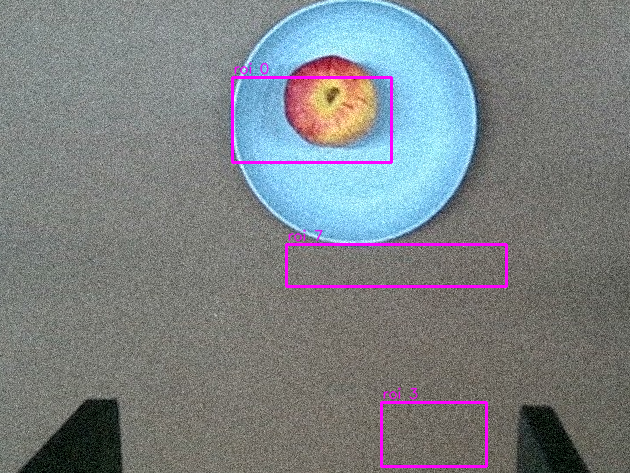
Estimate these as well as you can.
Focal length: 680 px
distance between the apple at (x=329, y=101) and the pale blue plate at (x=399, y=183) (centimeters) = 10
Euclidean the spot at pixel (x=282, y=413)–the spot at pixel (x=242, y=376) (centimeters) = 5
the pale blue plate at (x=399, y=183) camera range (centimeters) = 56
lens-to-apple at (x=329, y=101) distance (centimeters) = 50
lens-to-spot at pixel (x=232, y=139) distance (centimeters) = 58
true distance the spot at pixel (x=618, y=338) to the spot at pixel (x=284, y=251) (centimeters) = 29
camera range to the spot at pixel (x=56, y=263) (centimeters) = 63
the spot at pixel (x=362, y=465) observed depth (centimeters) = 62
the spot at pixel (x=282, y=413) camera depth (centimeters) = 62
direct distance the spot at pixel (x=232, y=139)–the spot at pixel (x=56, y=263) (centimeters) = 20
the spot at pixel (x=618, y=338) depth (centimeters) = 56
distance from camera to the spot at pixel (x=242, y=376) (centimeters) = 62
